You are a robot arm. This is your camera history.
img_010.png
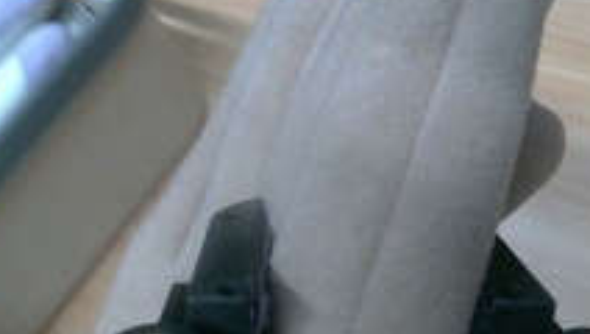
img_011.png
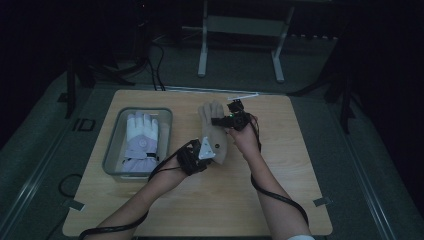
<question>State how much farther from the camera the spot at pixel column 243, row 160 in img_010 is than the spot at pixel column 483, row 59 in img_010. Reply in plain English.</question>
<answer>Compared with the spot at pixel column 483, row 59 in img_010, the spot at pixel column 243, row 160 in img_010 is farther from the lens by 36mm.</answer>
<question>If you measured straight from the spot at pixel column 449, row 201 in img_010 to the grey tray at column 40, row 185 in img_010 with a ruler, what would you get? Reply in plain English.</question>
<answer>The spot at pixel column 449, row 201 in img_010 and the grey tray at column 40, row 185 in img_010 sit about 200mm from each other.</answer>
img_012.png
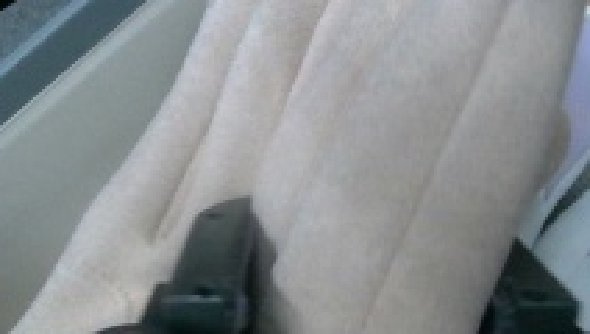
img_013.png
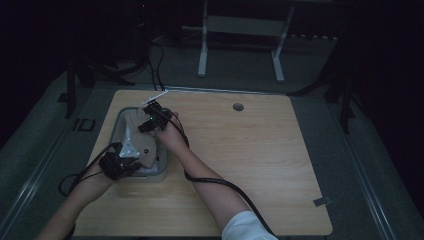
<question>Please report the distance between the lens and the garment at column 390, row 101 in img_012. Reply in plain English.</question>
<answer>The range from the camera to the garment at column 390, row 101 in img_012 is 78mm.</answer>
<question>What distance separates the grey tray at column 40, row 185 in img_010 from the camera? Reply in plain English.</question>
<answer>The distance between the camera and the grey tray at column 40, row 185 in img_010 comes out to 236mm.</answer>
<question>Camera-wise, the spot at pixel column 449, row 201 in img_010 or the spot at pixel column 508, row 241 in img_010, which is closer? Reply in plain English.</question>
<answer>Of the spot at pixel column 508, row 241 in img_010 and the spot at pixel column 449, row 201 in img_010, the one nearer the lens is the spot at pixel column 449, row 201 in img_010.</answer>
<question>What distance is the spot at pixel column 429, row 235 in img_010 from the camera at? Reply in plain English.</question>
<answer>Seen from the camera, the spot at pixel column 429, row 235 in img_010 lies at a depth of 75mm.</answer>
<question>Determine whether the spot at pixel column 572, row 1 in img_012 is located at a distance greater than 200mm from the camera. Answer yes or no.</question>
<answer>No.</answer>
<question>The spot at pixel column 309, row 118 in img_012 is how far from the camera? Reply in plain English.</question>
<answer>The depth at the spot at pixel column 309, row 118 in img_012 is 94mm.</answer>
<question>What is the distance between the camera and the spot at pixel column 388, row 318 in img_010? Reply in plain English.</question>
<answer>The spot at pixel column 388, row 318 in img_010 lies at roughly 75mm from the camera.</answer>
